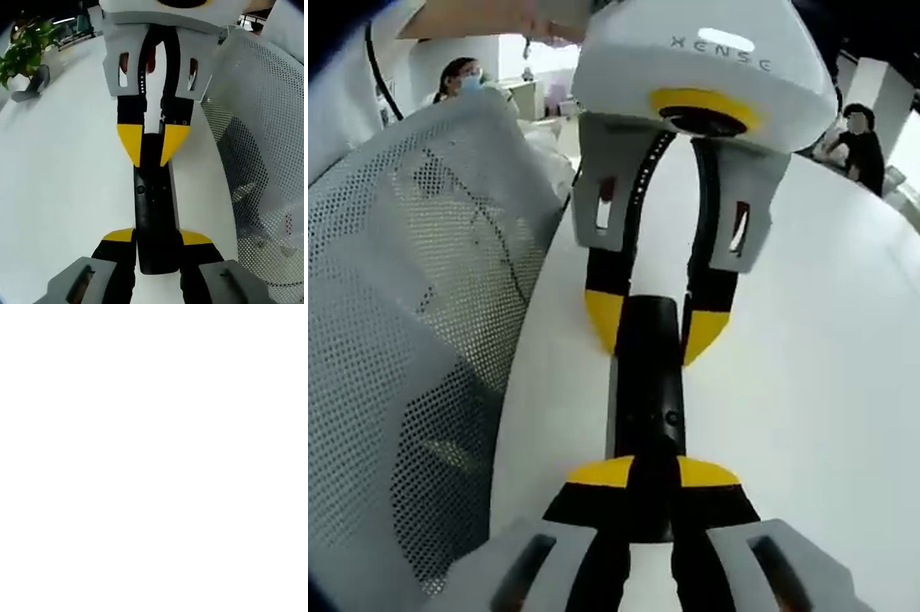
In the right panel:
Relative to the camera, pixel (612,314) sits at a depth of 5.7 in.
Seen from the camera, the remote control seen at (648,383) lies at a depth of 5.6 in.
Between pixel (553,234) and pixel (611,485), the nearer to the camera turns out to be pixel (611,485).
The depth at pixel (801,166) is 20.3 in.
The distance between the camera and pixel (687,217) comes out to 10.8 in.
The estimated depth of pixel (850,262) from the camera is 10.3 in.
The Euclidean distance from pixel (687,217) to the remote control seen at (648,383) measures 7.9 in.
